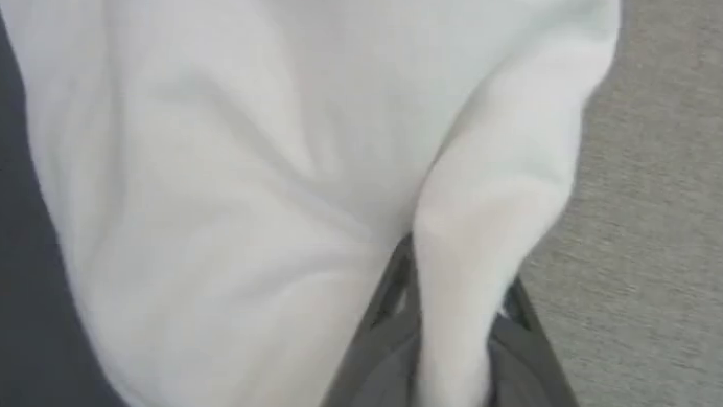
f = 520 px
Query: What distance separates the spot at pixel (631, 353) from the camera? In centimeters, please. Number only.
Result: 13.6
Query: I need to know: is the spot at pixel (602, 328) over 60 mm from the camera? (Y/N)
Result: Y
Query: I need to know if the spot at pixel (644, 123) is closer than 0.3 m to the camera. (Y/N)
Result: Y
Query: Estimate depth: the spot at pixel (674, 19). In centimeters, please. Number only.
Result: 15.4
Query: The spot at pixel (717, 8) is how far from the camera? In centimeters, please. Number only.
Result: 15.3
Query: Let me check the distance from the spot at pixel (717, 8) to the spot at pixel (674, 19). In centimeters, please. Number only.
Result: 1.6
